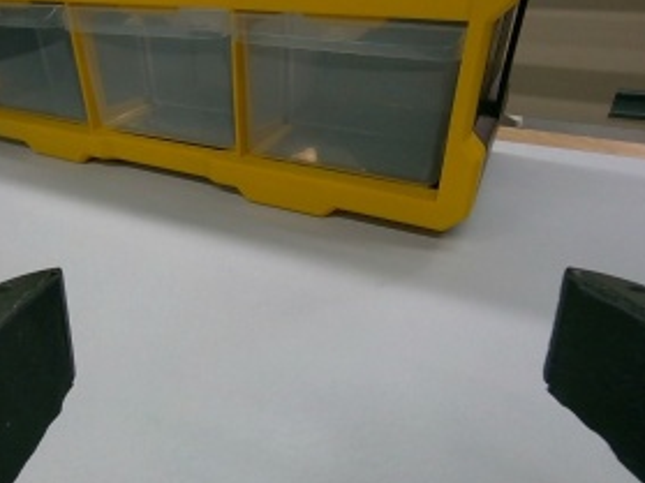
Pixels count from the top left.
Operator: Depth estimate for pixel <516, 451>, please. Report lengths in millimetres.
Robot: Maybe 168 millimetres.
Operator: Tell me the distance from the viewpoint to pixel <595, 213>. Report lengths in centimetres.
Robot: Roughly 30.8 centimetres from the viewpoint.
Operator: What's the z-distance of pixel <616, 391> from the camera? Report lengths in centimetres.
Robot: Roughly 8.6 centimetres.
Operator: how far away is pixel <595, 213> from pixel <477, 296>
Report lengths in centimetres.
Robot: Straight line: 11.9 centimetres.
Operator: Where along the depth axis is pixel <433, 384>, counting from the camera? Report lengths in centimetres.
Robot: That's 19.1 centimetres.
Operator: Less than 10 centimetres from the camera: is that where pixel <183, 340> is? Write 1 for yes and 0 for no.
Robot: 0
